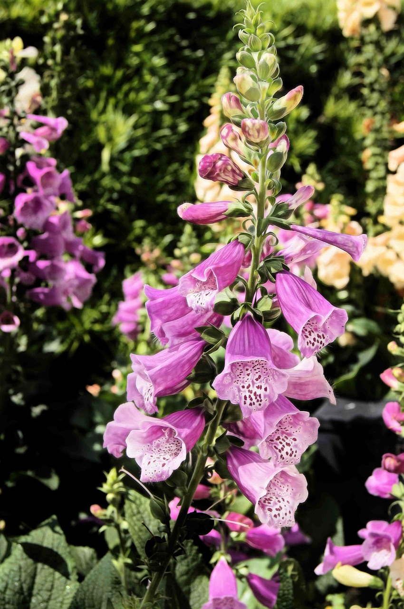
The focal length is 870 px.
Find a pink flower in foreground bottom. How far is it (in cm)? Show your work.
Location: (267, 486)
Edge pixels: (228, 450), (294, 511)
Size in the image = √((294 - 228)² + (511 - 450)²) = 90 px
Real size ≈ 4.3 cm
Depth = focal length × real size / size in the image = 870 × 4.3 / 90 = 41.6 cm
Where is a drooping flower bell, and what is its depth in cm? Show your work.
Location: (250, 369)
Edge pixels: (247, 314), (251, 413)
Size in the image = √((251 - 247)² + (413 - 314)²) = 99 px
Real size ≈ 4.6 cm
Depth = focal length × real size / size in the image = 870 × 4.6 / 99 = 40.4 cm
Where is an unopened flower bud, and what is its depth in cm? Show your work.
Location: (355, 577)
Edge pixels: (332, 571), (382, 584)
Size in the image = √((382 - 332)² + (584 - 571)²) = 52 px
Real size ≈ 3.3 cm
Depth = focal length × real size / size in the image = 870 × 3.3 / 52 = 55.2 cm
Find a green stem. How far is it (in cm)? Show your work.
Location: (186, 501)
Edge pixels: (141, 607), (224, 400)
Size in the image = √((224 - 141)² + (607 - 400)²) = 223 px
Real size ≈ 11.3 cm
Depth = focal length × real size / size in the image = 870 × 11.3 / 223 = 44.1 cm
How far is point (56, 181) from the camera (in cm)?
72.0
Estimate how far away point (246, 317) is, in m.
0.414
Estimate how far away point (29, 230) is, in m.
0.732
